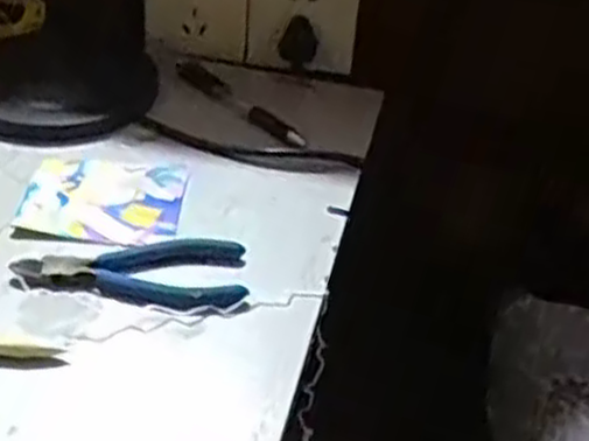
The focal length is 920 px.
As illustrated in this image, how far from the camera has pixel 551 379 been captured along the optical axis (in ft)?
2.192

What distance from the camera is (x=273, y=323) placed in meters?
0.497

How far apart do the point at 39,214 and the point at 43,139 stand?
0.091 meters

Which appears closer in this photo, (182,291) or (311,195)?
(182,291)

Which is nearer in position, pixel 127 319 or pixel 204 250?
pixel 127 319

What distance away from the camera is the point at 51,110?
62.8 cm

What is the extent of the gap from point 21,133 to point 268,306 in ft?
0.774

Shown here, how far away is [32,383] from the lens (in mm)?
438

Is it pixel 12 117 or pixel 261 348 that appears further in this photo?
pixel 12 117

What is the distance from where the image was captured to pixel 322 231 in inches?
22.03

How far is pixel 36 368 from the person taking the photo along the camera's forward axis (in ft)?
1.462

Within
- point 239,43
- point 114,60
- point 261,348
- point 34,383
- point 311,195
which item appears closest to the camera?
point 34,383

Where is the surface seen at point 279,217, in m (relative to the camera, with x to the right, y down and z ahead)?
(-0.010, -0.002, 0.570)

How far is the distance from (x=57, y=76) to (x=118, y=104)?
56 mm

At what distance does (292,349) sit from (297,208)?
0.398 feet

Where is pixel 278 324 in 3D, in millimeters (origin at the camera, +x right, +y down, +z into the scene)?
(-9, 56, 497)

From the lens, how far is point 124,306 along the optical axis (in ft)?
1.581

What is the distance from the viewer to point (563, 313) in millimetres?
705

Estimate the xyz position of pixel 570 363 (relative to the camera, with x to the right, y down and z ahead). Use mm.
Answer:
(194, 101, 670)

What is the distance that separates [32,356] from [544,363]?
38.4cm

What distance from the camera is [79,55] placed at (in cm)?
70.9

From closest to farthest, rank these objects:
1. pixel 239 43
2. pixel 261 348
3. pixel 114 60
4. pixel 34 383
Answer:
pixel 34 383 < pixel 261 348 < pixel 114 60 < pixel 239 43

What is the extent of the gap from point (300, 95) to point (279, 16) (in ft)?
0.289
